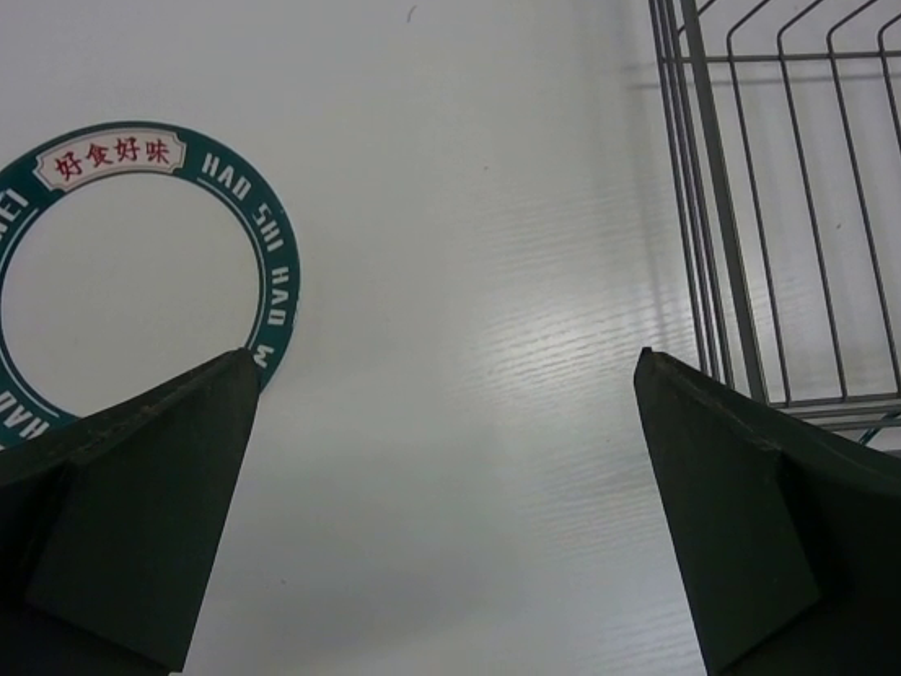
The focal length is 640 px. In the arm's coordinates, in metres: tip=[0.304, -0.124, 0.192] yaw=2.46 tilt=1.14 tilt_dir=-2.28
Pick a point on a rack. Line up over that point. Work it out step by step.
Rack: pixel (818, 23)
Where the gripper would land: (435, 416)
Offset right in the image ~ 0.234 m
Offset up in the image ~ 0.235 m
Image right, in the arm's axes = (cos(yaw), sin(yaw)) = (cos(2.46), sin(2.46)) = (-0.777, 0.630)
Image up, in the arm's axes = (-sin(yaw), cos(yaw)) = (-0.630, -0.777)
Move = offset right * image right + offset up * image up = 0.234 * (-0.777, 0.630) + 0.235 * (-0.630, -0.777) = (-0.330, -0.035) m
Goal = tip + move = (0.304, -0.124) + (-0.330, -0.035) = (-0.026, -0.159) m
Distance to move = sqrt((-0.330)**2 + (-0.035)**2) = 0.332 m
Already lined up (within 0.02 m)? 0.332 >= 0.02, so no
